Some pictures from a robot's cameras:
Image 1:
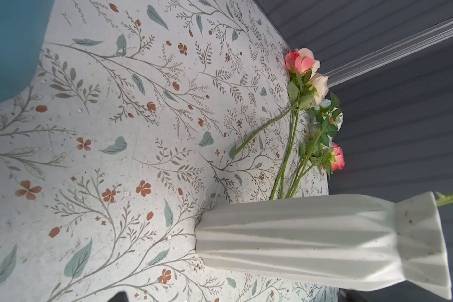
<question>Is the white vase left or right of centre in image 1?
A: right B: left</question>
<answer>A</answer>
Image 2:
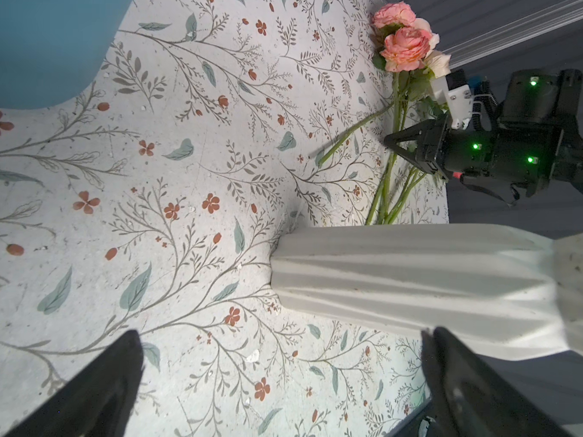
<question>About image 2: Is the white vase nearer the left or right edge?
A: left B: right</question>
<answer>B</answer>
